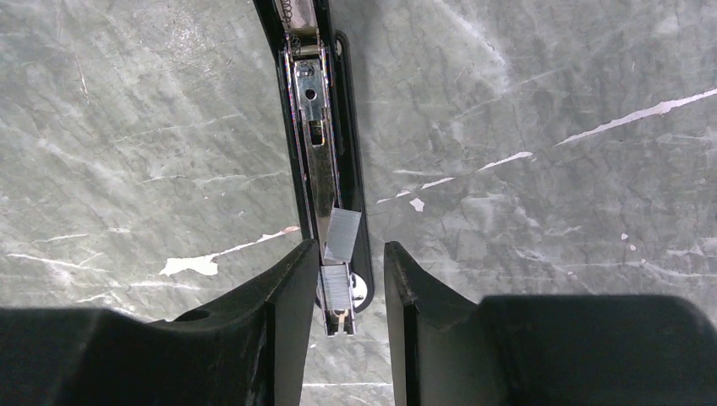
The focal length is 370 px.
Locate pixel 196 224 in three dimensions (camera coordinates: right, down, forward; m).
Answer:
(-0.091, 0.013, 0.198)

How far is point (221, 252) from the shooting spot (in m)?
0.206

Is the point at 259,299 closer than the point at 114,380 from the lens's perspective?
No

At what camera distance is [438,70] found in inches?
6.58

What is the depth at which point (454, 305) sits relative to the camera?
7.8 centimetres

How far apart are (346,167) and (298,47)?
5.2 centimetres

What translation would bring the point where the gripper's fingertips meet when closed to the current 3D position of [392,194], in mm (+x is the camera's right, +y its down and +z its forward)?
(20, -22, 44)

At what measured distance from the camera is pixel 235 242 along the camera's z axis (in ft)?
0.668

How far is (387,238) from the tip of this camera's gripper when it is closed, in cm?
5.9

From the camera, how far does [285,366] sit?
8.9 cm

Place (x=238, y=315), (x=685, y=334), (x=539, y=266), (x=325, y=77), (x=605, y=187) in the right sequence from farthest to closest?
(x=539, y=266)
(x=605, y=187)
(x=325, y=77)
(x=238, y=315)
(x=685, y=334)

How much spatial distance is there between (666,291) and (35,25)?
361mm

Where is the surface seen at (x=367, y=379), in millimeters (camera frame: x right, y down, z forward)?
(2, 123, 253)

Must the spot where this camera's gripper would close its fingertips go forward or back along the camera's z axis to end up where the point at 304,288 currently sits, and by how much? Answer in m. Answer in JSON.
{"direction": "back", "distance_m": 0.032}

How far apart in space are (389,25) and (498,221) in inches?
4.56

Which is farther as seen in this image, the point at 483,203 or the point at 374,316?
the point at 374,316

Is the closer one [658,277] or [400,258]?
[400,258]

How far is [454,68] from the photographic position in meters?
0.167

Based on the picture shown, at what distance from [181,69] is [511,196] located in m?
0.174

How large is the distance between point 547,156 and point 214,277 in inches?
7.68

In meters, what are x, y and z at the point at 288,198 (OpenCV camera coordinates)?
(-0.040, -0.002, 0.193)

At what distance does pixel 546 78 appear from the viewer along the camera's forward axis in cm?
16.9

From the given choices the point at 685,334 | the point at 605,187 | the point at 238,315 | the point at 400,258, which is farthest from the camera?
the point at 605,187

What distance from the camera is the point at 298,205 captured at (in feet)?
0.605

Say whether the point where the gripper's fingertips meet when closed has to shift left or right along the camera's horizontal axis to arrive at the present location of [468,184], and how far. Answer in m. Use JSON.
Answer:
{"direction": "right", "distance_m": 0.060}

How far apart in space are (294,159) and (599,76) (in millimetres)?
149

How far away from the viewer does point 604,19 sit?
15.9 cm
